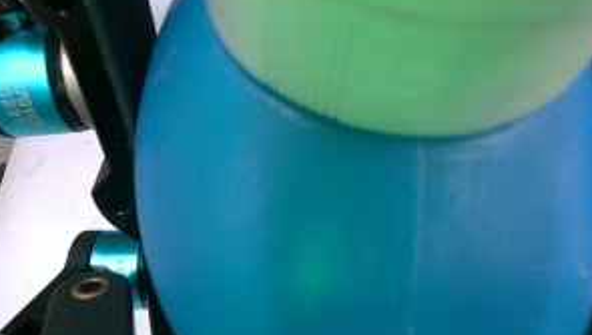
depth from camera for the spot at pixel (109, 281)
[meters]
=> 0.063 meters
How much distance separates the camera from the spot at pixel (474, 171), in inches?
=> 1.8 inches
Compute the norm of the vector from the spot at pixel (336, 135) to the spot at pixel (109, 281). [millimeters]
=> 42 millimeters
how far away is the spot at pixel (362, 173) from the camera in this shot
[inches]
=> 1.8 inches
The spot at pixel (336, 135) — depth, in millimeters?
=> 46 millimeters
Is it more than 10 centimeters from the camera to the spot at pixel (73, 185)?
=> yes
